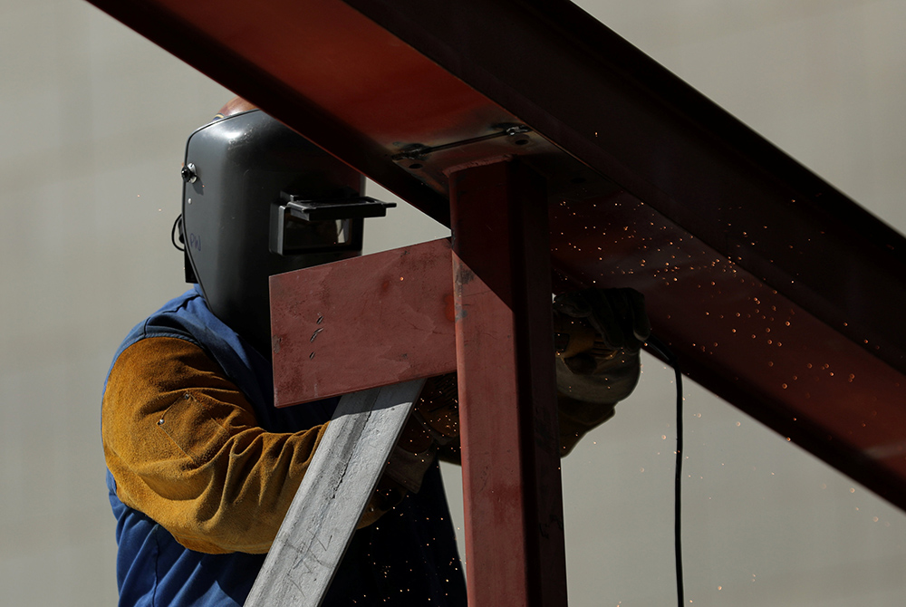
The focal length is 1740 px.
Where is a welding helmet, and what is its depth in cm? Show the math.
Location: (261, 213)
Endpoints: (245, 338), (274, 119)
Apparent size = √((274 - 245)² + (338 - 119)²) = 221 px
True size ≈ 32.6 cm
Distance from the camera = focal length · true size / apparent size = 1740 · 32.6 / 221 = 256.7 cm
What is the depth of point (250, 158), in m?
2.566
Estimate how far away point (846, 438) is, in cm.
215.6
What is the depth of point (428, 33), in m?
1.620
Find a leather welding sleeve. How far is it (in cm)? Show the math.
Location: (198, 449)
Endpoints: (115, 362), (274, 534)
Apparent size = √((274 - 115)² + (534 - 362)²) = 234 px
True size ≈ 29.6 cm
Distance from the camera = focal length · true size / apparent size = 1740 · 29.6 / 234 = 220.1 cm
